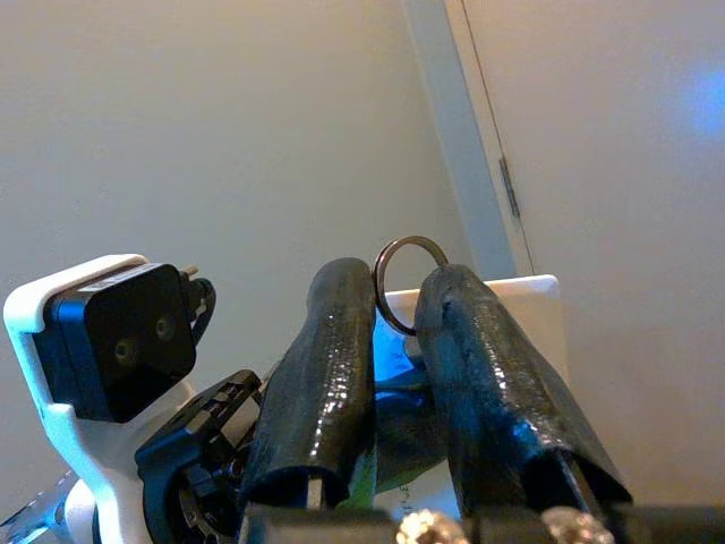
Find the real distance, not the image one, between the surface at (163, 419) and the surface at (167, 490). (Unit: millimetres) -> 29mm
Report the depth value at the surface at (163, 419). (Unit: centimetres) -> 15.9cm
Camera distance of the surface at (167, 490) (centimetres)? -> 13.4cm
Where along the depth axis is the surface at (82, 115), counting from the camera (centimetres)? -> 57.6cm
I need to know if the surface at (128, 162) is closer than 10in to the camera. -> No
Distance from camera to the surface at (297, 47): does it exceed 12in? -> Yes
